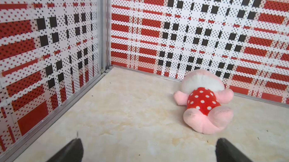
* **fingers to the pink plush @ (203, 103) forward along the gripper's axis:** 0.18 meters.
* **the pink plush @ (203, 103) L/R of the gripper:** Right.
